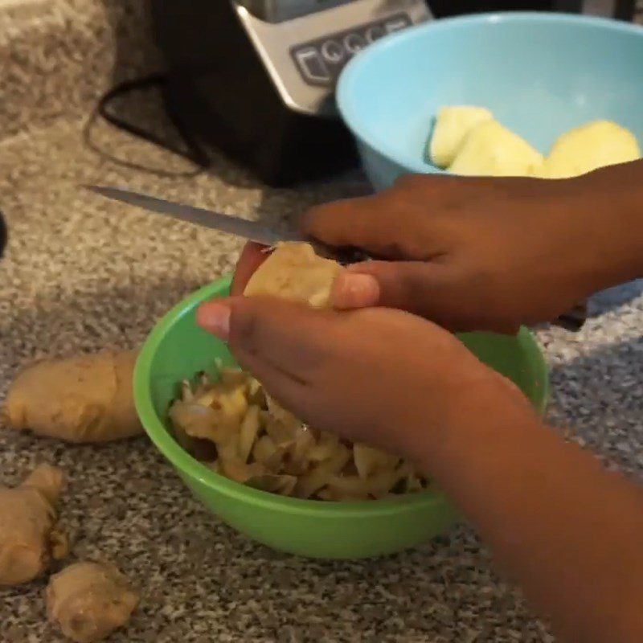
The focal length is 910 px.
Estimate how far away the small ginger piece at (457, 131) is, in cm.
74.1
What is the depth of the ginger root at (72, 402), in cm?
56.6
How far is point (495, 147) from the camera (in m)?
0.685
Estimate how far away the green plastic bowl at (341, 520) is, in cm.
46.5
